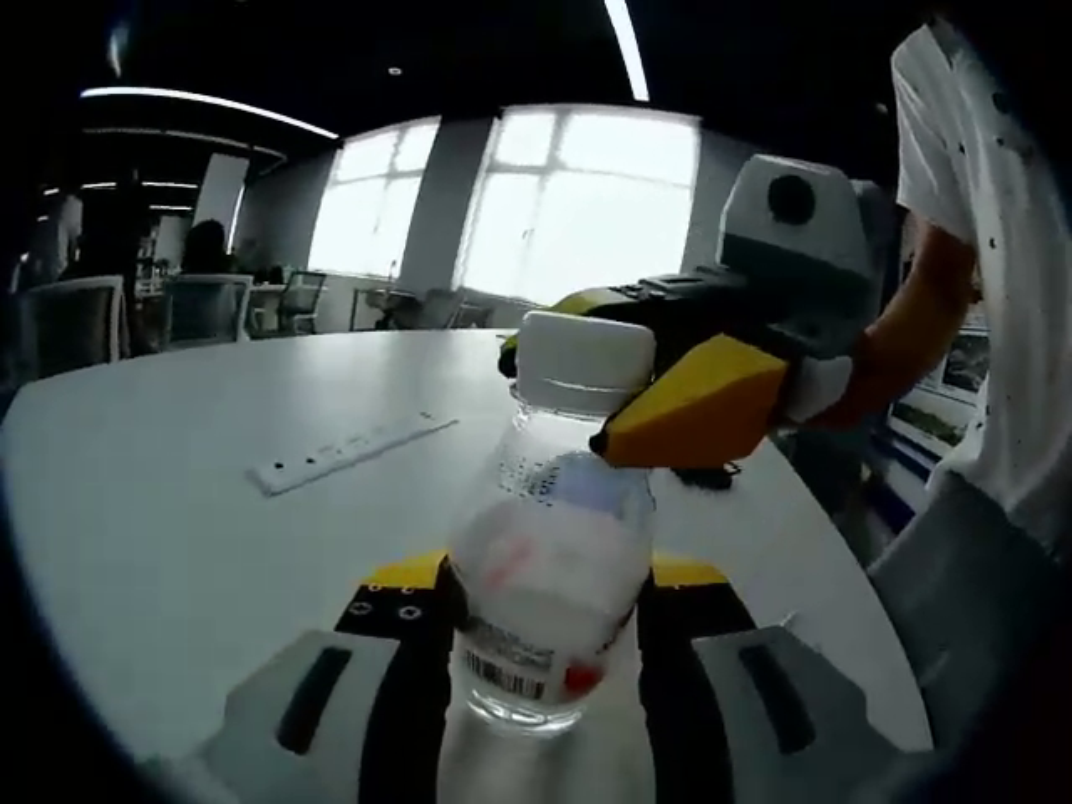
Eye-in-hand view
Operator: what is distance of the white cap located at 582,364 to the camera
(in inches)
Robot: 3.0
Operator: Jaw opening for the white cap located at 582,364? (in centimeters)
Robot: 2.1
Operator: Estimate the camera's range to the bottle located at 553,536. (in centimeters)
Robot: 7.9
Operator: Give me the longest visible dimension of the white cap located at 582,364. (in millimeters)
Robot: 31
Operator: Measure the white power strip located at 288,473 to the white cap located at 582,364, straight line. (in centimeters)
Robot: 30.4
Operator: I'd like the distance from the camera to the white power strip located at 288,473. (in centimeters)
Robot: 25.1
